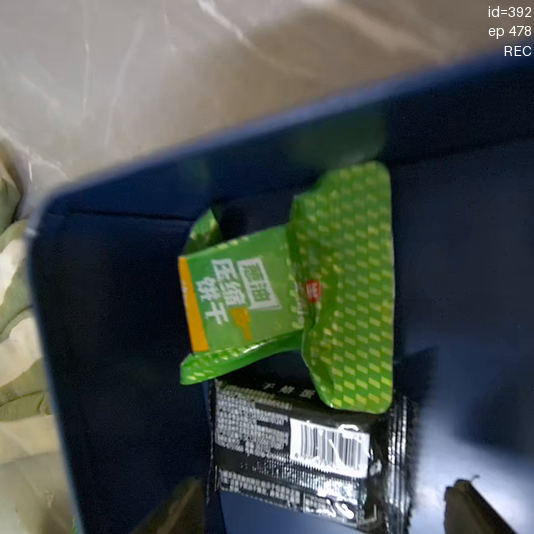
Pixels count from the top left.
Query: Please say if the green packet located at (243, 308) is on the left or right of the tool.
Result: left
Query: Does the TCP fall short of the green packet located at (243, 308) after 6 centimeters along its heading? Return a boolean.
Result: false
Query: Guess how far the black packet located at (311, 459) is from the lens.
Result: 11.7 centimeters
